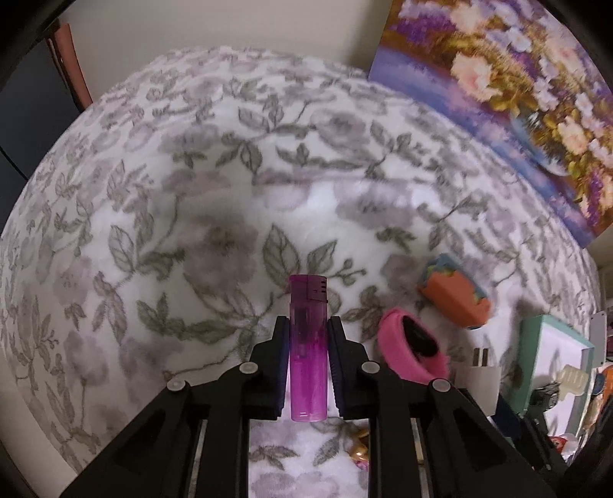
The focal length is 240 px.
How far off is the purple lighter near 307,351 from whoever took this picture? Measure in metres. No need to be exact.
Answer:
Roughly 0.11 metres.
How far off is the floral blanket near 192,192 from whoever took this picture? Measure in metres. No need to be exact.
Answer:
Roughly 0.18 metres.
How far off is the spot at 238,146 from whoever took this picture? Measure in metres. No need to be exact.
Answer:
Roughly 0.20 metres.
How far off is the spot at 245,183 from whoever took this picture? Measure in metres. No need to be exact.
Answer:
Roughly 0.19 metres.
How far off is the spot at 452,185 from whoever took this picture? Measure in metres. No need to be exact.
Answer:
Roughly 0.21 metres.
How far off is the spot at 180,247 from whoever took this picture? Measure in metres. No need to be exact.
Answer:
Roughly 0.17 metres.
